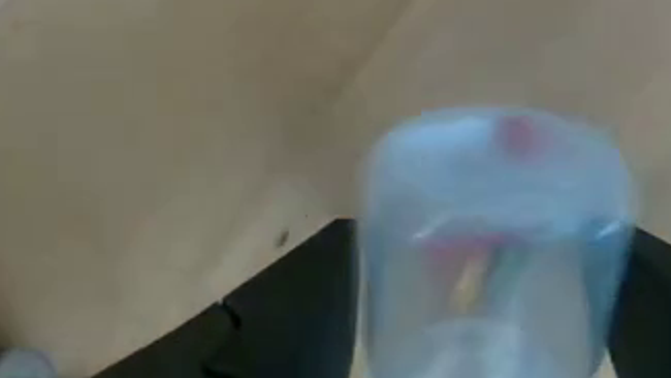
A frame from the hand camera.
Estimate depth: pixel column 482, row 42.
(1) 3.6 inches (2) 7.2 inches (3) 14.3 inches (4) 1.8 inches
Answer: 1
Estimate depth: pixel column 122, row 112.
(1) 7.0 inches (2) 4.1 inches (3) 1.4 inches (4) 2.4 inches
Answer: 2
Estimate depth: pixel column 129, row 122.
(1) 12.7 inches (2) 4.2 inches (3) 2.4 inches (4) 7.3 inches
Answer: 2
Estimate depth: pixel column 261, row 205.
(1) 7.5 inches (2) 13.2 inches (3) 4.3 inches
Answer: 3
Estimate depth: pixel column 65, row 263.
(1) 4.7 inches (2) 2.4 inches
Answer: 1
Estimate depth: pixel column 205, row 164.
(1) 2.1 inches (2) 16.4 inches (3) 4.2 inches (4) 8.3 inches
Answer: 3
